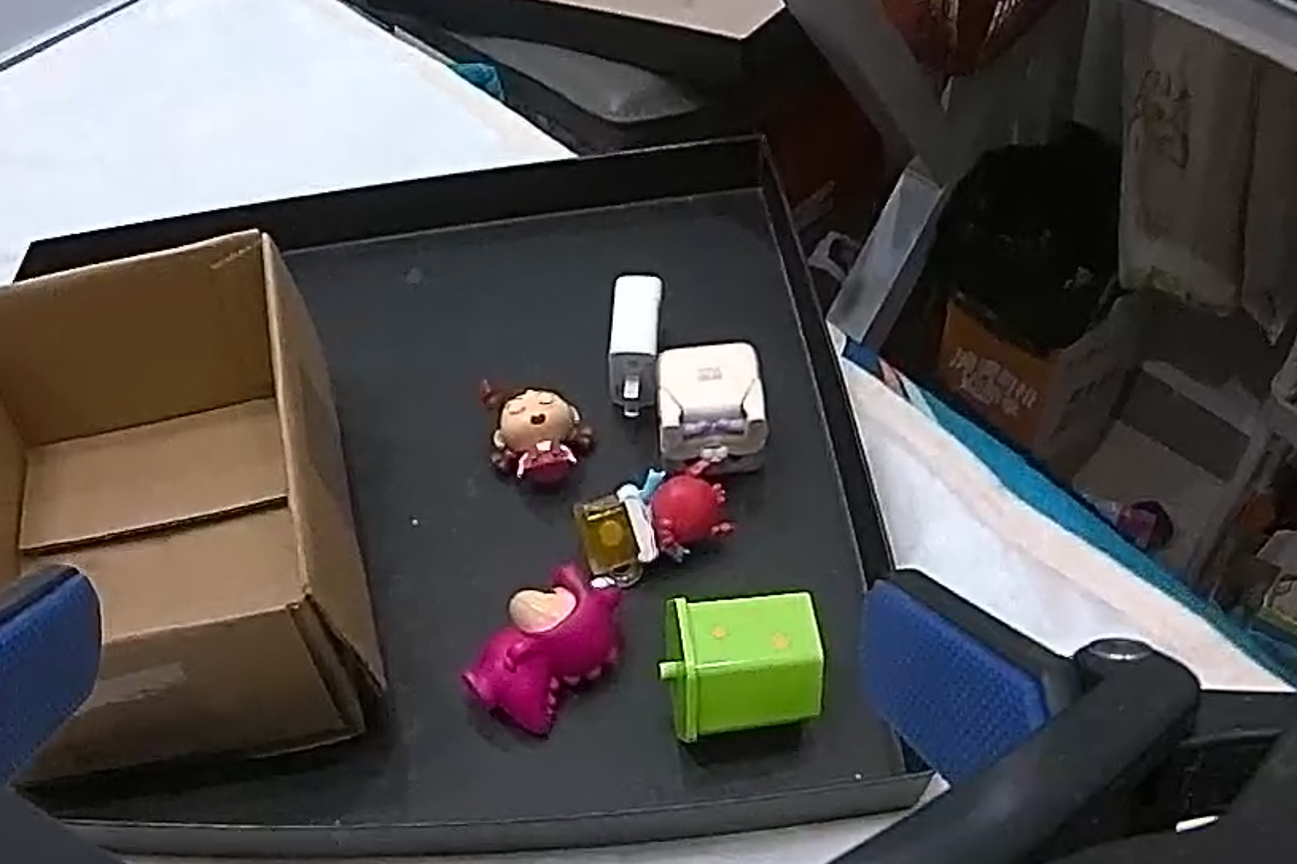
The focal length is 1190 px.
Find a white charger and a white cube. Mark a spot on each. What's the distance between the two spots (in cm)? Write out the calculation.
White charger: pixel (635, 333), depth: about 49.1 cm
White cube: pixel (710, 400), depth: about 45.0 cm
Gap across the image: about 3.4 cm
Depth gap = 49.1 - 45.0 = 4.1 cm
Straight-line distance = sqrt(gap across the image^2 + depth gap^2) = sqrt(3.4^2 + 4.1^2) = 5.3 cm
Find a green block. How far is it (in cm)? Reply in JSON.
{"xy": [747, 662], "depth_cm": 36.1}
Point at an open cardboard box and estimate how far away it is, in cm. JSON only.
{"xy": [142, 500], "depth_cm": 49.5}
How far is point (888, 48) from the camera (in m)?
0.689
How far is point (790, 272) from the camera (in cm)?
54.3
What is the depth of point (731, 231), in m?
0.576
